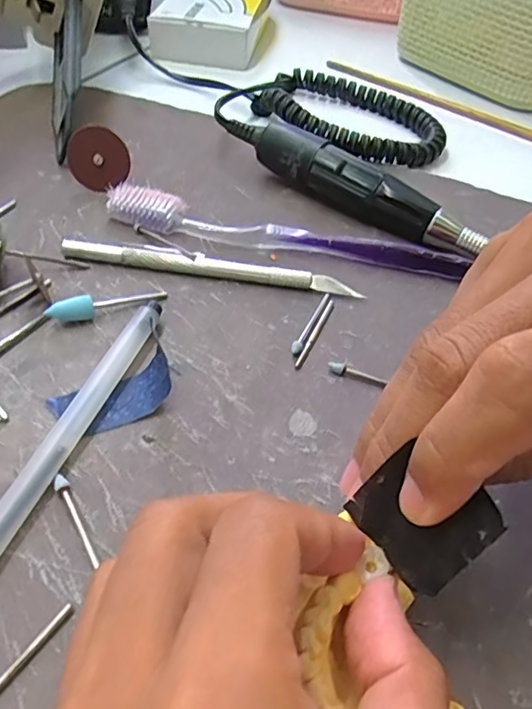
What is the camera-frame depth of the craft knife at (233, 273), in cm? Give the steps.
Edge pixels: (60, 244), (349, 286)
Actual size across the view: about 13.5 cm
Size in the image = sqrt((349 - 60)^2 + (286 - 244)^2) = 292 px
Focal length: about 540 px
Depth = focal length * actual size / size in the image = 540 * 13.5 / 292 = 25.0 cm
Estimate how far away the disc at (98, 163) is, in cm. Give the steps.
Edge pixels: (98, 125), (98, 192)
Actual size across the view: about 3.5 cm
Size in the image = 192 - 125 = 67 px
Depth = focal length * actual size / size in the image = 540 * 3.5 / 67 = 28.2 cm
